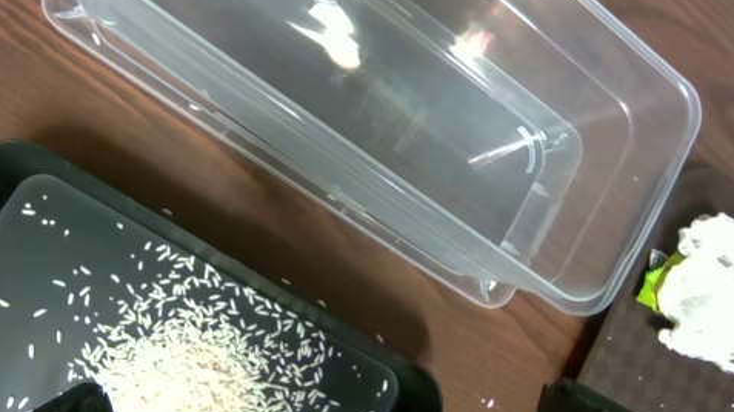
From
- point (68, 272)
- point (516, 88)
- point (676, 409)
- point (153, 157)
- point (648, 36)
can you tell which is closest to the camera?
point (68, 272)

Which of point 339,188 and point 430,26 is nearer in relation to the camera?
point 339,188

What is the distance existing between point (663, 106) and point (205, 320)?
0.264 meters

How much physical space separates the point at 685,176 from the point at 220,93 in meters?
0.334

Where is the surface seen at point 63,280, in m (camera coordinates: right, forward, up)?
(-0.162, 0.251, -0.040)

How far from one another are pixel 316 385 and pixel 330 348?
0.075 feet

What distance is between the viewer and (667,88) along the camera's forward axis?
258 millimetres

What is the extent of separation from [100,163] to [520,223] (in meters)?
0.260

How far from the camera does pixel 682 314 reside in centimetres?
35.1

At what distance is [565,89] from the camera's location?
11.84 inches

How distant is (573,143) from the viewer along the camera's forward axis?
0.331 m

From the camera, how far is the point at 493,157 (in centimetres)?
33.6

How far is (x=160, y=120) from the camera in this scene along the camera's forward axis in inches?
10.97

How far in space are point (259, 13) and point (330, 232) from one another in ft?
0.456

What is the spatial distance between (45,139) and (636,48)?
0.305m

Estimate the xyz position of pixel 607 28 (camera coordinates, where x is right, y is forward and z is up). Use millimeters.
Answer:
(112, 250, 84)

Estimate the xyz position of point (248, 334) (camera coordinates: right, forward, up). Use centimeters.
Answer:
(-6.8, 27.8, -7.4)

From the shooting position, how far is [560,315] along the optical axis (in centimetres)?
34.8

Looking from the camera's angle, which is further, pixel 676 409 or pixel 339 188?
pixel 676 409

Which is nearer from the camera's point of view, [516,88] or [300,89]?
[300,89]

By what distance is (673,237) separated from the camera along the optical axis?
378mm

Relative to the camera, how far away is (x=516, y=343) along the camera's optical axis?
0.335m

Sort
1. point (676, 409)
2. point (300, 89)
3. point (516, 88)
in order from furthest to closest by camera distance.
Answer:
point (676, 409) → point (516, 88) → point (300, 89)
